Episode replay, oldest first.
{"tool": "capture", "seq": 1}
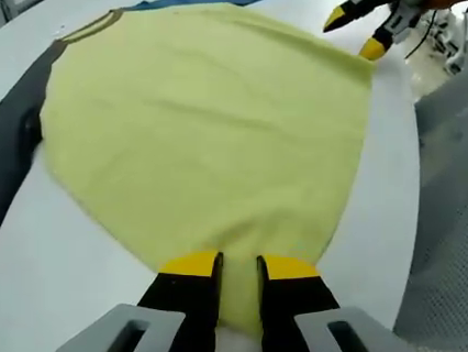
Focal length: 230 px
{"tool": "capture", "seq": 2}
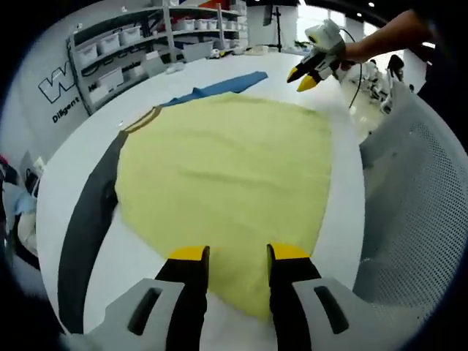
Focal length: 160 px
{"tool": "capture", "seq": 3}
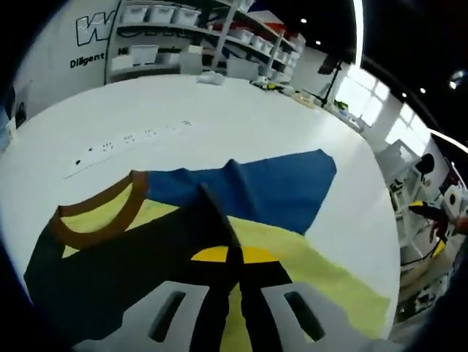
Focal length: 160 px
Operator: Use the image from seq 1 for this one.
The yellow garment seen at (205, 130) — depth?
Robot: around 17.3 cm
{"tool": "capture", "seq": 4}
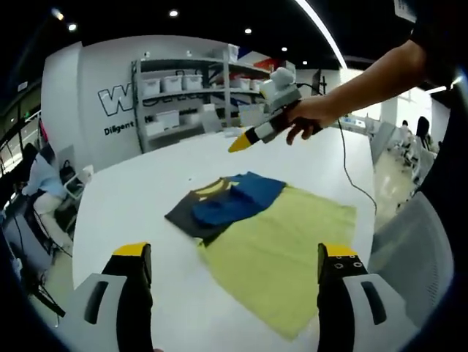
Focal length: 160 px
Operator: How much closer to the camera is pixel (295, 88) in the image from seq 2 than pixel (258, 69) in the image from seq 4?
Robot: 242.6 cm
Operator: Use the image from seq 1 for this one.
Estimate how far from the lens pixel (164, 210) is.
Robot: around 13.9 cm
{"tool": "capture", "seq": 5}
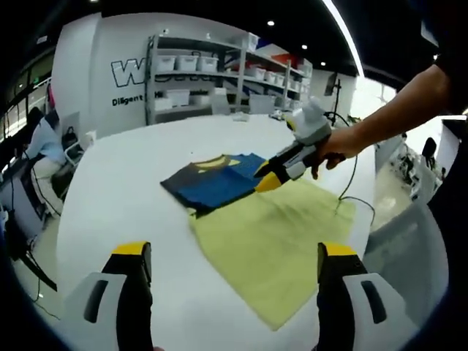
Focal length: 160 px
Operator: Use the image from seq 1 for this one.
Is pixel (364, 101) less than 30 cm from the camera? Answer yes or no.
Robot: yes
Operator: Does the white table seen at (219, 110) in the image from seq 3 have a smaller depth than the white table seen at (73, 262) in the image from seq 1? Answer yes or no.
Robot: no
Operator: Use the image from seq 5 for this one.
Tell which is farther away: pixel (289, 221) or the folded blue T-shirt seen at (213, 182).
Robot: the folded blue T-shirt seen at (213, 182)
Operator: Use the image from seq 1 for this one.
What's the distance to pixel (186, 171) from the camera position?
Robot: around 15.4 cm
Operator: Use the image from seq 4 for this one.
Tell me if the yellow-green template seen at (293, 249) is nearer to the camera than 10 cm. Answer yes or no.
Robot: no
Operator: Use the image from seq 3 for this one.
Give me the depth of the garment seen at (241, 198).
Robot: around 18.9 cm
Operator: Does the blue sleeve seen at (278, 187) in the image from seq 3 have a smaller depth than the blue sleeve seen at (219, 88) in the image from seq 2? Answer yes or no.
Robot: yes
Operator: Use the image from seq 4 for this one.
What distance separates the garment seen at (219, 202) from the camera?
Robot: around 41.1 cm
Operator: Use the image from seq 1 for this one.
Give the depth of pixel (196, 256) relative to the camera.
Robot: around 11.0 cm
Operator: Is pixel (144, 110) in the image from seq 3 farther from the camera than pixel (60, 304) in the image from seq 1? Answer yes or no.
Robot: yes
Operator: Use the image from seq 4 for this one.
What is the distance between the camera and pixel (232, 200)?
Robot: around 42.2 cm
